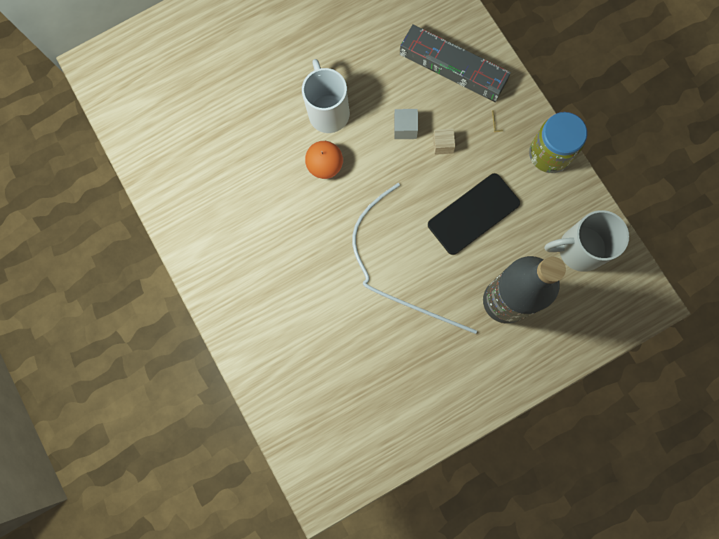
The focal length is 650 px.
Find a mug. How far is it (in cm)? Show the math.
Position in the image: (326, 95)
Edges: (321, 68), (329, 133)
Size in pixels = √((329 − 321)² + (133 − 68)²) = 65 px
Real size ≈ 10.9 cm
Depth = focal length × real size ÷ size in pixels = 650 × 10.9 ÷ 65 = 109.0 cm
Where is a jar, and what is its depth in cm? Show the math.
Position in the image: (558, 142)
Edges: (540, 169), (576, 115)
Size in pixels = √((576 − 540)² + (169 − 115)²) = 65 px
Real size ≈ 10.4 cm
Depth = focal length × real size ÷ size in pixels = 650 × 10.4 ÷ 65 = 104.0 cm
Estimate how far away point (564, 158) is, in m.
1.030
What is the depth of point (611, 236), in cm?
104.1
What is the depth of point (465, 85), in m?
1.131
